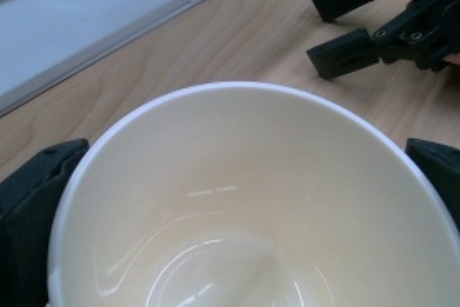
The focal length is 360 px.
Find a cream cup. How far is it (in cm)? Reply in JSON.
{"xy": [262, 219], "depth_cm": 12.0}
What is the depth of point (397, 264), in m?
0.09
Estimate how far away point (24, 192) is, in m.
0.07
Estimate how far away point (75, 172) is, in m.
0.08
